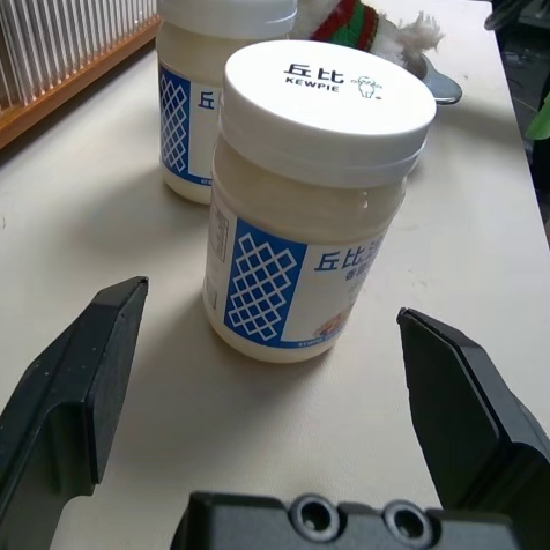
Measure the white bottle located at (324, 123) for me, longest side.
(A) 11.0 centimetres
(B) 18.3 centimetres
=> (A)
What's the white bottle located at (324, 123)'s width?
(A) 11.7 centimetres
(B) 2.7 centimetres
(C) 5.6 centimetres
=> (C)
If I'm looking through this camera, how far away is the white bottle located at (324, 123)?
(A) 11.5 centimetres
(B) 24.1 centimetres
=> (A)
